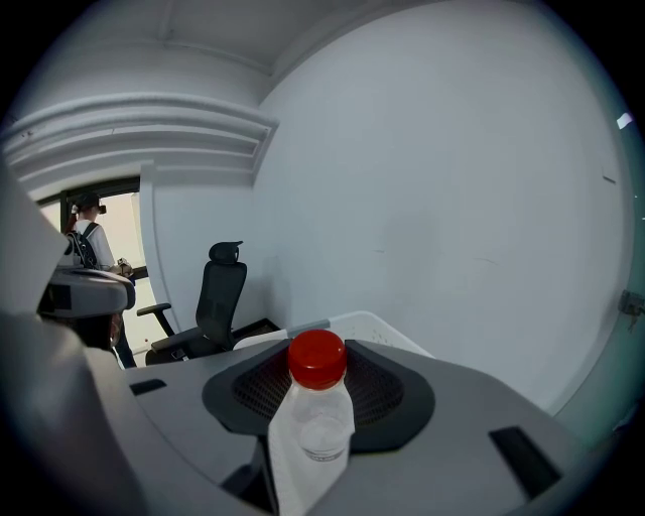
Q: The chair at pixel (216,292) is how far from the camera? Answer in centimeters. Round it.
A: Somewhere near 94 cm.
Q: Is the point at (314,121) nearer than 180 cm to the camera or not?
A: yes
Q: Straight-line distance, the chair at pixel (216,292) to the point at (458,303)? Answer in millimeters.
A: I get 1403 mm.
